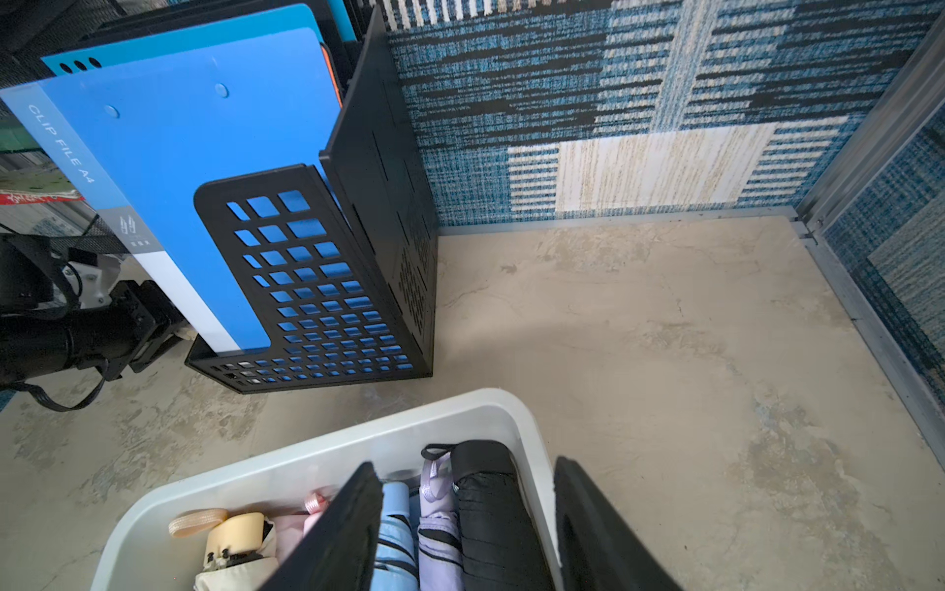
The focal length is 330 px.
(1) How far would the fingers have to move in a straight line to touch the storage box located at x=328, y=456? Answer in millimeters. Answer in JSON.
Solution: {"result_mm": 182}
